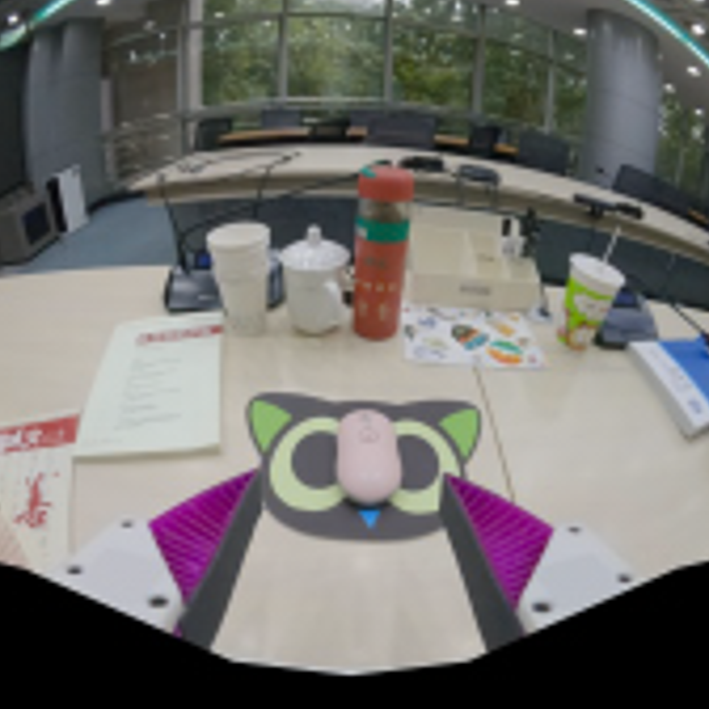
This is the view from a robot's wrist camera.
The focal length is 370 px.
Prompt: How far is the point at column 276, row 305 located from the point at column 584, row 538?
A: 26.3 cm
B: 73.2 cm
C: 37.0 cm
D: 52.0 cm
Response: D

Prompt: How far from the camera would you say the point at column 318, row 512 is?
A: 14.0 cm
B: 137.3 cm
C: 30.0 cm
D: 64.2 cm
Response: C

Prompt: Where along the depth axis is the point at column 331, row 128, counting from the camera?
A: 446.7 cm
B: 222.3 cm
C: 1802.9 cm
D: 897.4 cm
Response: B

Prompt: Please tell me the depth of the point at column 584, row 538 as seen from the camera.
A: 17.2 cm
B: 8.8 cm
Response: B

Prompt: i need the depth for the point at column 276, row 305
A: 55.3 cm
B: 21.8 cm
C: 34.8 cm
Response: A

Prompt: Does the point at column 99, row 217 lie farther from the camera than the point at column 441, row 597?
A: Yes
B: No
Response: A

